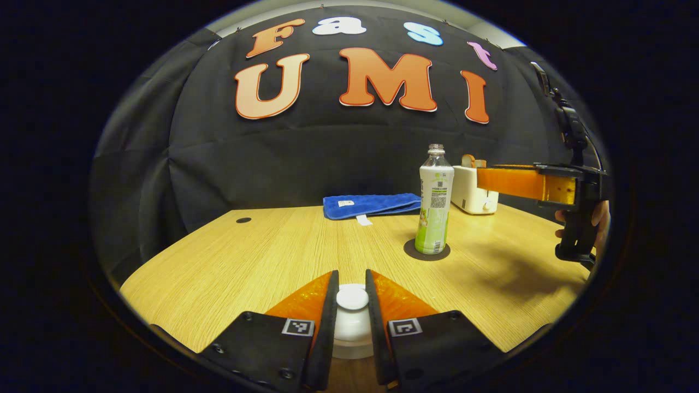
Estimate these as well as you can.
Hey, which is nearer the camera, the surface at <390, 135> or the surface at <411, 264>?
surface at <411, 264>
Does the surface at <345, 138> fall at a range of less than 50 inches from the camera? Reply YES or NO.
YES
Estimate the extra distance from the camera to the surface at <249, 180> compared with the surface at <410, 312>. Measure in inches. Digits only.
20.0
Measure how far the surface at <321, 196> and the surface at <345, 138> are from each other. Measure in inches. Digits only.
9.8
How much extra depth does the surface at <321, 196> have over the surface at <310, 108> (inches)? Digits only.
4.9
